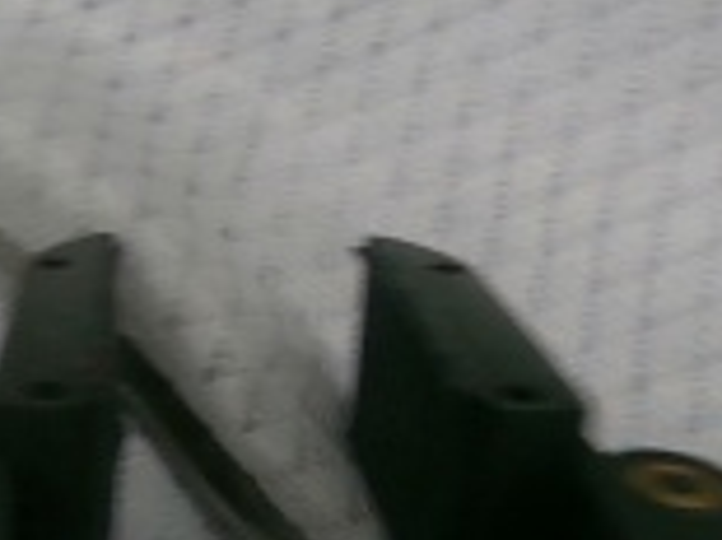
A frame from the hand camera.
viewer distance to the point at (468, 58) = 12.2 centimeters
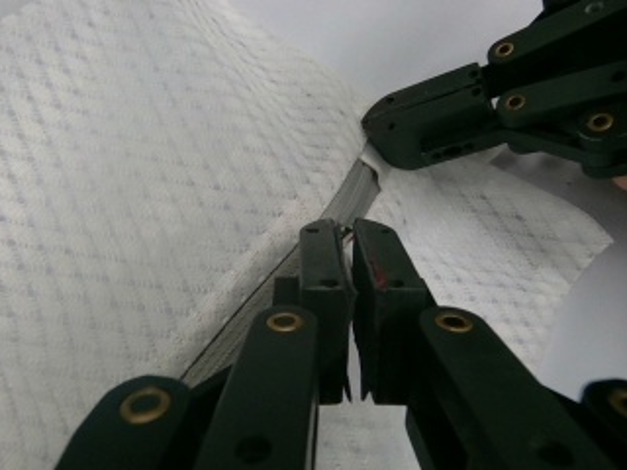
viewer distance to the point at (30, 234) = 12.5 centimeters
